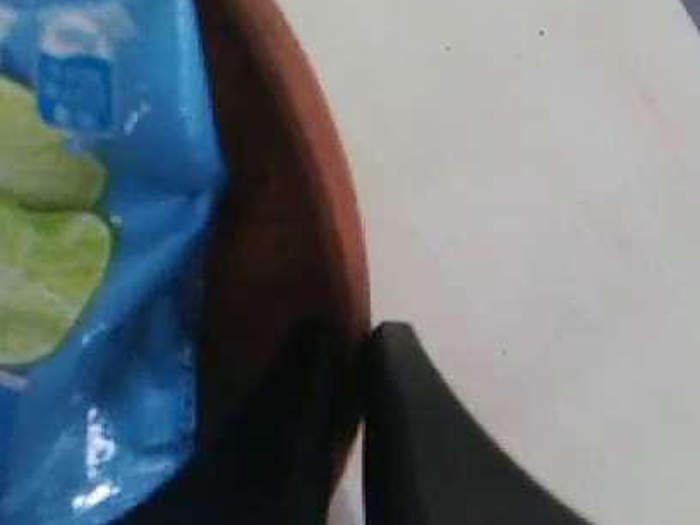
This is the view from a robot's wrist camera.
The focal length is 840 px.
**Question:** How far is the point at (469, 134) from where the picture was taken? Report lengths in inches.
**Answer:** 11.3 inches from the camera.

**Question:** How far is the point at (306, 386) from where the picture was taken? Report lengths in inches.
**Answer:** 3.8 inches from the camera.

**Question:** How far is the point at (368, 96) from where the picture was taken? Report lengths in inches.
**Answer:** 10.6 inches from the camera.

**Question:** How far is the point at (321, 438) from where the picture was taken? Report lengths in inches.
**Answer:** 3.5 inches from the camera.

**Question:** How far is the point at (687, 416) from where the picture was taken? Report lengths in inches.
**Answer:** 13.1 inches from the camera.

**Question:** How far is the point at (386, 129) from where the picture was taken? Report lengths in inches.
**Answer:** 10.7 inches from the camera.

